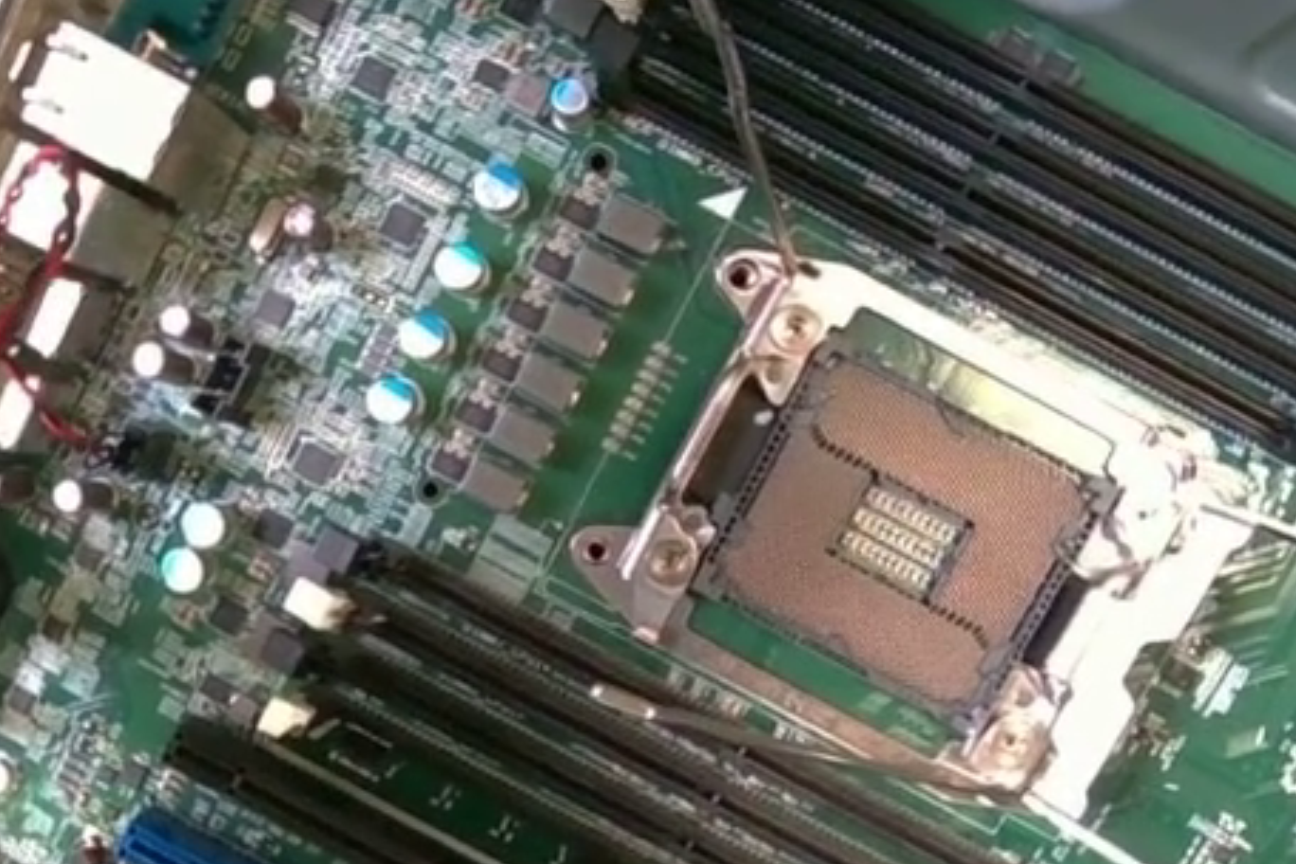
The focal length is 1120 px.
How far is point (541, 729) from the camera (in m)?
0.209
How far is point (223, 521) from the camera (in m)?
0.203
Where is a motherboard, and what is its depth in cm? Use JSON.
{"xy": [552, 581], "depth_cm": 20.9}
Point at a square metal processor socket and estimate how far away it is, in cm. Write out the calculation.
Location: (899, 532)
Endpoints: (760, 461), (1044, 612)
Apparent span = sqrt((1044 - 760)**2 + (612 - 461)**2) = 322 px
True span ~ 5.8 cm
Depth = focal length * true span / apparent span = 1120 * 5.8 / 322 = 20.2 cm
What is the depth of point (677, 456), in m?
0.204
